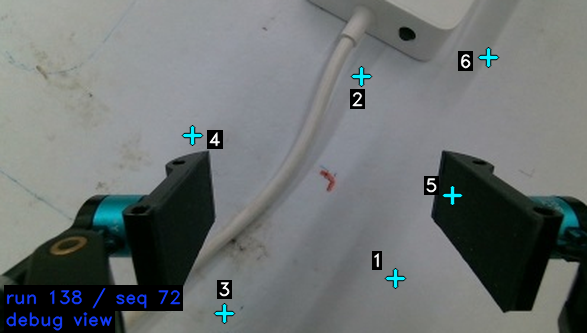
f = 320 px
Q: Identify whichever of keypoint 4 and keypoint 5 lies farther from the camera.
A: I'd go with keypoint 4.
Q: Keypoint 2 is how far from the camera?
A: It's 173 mm away.
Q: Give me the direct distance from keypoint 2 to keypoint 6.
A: approx 72 mm
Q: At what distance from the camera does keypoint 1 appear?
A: 154 mm from the camera.
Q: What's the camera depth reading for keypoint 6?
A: The depth is 172 mm.
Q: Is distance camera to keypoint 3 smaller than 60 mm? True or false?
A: false
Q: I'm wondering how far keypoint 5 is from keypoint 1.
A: ~73 mm
